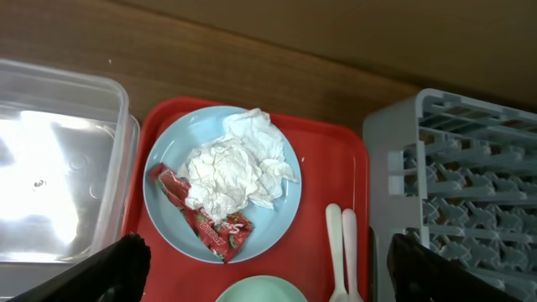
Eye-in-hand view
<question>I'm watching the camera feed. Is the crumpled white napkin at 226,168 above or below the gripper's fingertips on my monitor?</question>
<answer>above</answer>
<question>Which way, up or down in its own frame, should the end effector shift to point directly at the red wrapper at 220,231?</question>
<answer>down</answer>
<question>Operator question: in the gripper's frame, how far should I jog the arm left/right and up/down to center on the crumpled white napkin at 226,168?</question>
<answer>2.0 inches left; 3.8 inches down</answer>
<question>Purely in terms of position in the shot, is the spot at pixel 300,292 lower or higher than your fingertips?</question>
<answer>lower</answer>
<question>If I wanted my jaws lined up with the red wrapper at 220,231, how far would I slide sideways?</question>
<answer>2.2 inches left</answer>
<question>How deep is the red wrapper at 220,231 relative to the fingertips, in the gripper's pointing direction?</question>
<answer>roughly 6.8 inches</answer>
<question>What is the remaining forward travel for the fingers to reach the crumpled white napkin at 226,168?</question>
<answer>roughly 8.9 inches</answer>
